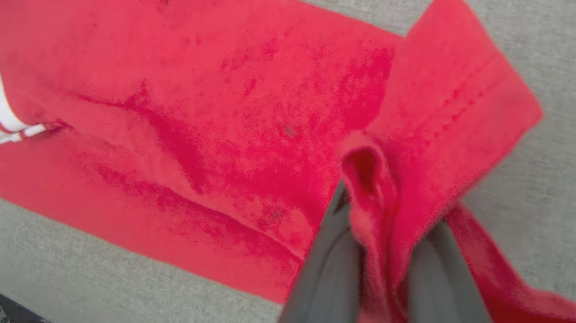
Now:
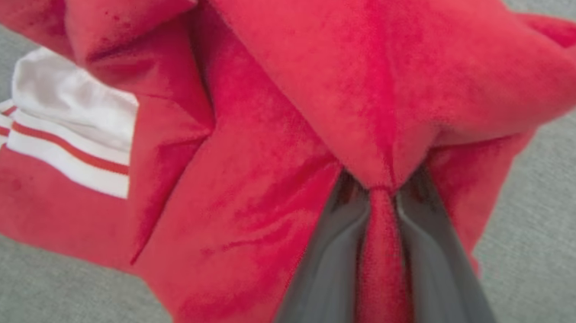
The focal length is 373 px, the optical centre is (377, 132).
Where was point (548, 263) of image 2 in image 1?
out of view
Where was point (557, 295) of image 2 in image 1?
out of view
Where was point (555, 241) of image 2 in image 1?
out of view
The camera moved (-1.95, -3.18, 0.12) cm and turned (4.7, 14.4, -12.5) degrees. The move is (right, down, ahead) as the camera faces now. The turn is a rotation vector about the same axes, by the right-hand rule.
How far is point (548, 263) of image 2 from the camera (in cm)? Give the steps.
Match in image 1: out of view, so can't triangulate
Estimated depth ≈ 17.1 cm
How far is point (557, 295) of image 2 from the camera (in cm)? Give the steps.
Match in image 1: out of view, so can't triangulate
Estimated depth ≈ 16.9 cm
